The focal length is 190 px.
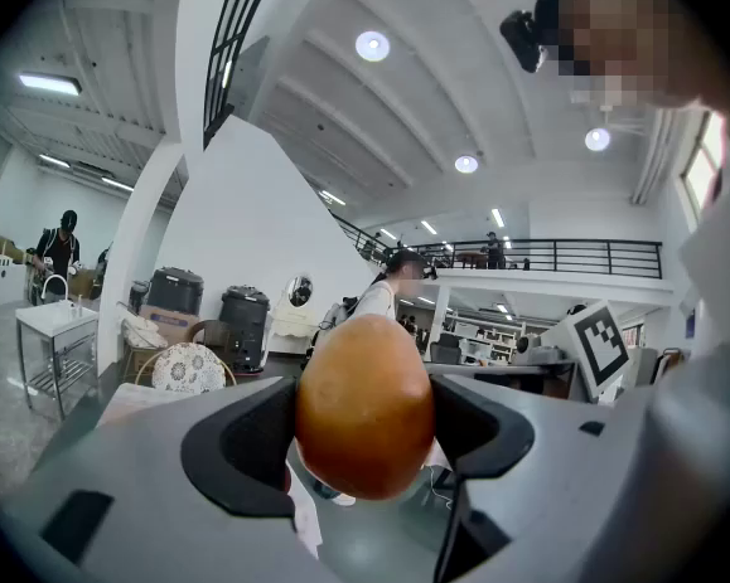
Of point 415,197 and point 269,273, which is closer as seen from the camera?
point 269,273

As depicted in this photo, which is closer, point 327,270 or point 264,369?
point 264,369

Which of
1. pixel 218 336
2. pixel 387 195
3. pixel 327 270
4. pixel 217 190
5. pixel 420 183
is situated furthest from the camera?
pixel 387 195

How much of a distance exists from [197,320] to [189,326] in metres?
0.107

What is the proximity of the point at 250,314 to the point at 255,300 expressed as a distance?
179mm

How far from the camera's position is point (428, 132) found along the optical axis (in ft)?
12.906

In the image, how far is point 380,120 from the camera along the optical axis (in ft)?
12.801

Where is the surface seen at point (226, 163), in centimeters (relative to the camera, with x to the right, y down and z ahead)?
(-209.2, -195.2, 214.5)

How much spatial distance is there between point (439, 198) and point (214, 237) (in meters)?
5.923

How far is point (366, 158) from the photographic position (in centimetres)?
513.7

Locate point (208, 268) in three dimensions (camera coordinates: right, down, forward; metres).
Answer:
(-2.200, -0.313, 2.213)

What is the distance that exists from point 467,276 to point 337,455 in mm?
5332

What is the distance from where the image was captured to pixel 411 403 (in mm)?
82

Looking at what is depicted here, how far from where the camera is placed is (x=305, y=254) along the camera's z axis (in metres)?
3.263

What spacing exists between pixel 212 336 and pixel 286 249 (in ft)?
5.984

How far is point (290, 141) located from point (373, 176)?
2897 millimetres

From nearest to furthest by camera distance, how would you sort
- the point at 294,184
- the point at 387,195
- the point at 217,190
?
the point at 217,190
the point at 294,184
the point at 387,195

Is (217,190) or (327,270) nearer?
(217,190)

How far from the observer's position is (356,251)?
4074 millimetres

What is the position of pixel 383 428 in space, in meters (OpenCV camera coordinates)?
(0.009, 0.062, 0.075)

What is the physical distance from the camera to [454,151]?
13.748 ft

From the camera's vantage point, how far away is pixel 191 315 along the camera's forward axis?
1545 mm

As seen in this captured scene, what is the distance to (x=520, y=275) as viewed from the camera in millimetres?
3714
